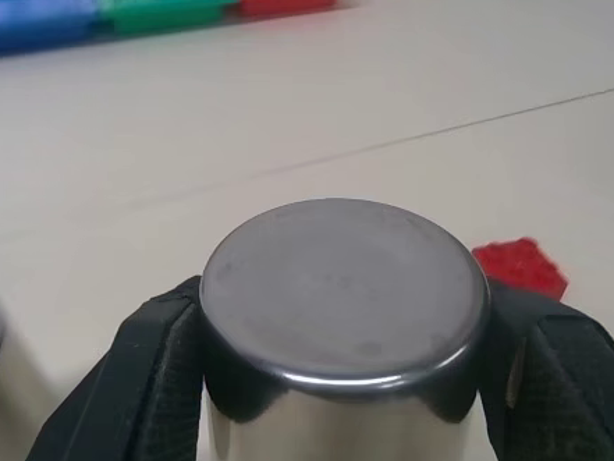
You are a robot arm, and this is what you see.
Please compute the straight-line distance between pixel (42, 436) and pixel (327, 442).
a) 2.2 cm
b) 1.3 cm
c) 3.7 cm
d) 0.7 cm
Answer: c
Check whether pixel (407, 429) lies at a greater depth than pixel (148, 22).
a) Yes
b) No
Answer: b
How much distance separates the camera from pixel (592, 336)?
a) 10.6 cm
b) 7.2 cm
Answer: b
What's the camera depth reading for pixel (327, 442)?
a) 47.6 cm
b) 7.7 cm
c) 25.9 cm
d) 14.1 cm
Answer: b
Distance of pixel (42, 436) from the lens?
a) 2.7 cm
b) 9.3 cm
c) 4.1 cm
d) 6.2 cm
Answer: d
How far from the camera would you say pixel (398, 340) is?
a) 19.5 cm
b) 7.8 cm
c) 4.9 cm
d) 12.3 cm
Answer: b
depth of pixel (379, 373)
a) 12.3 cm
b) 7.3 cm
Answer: b
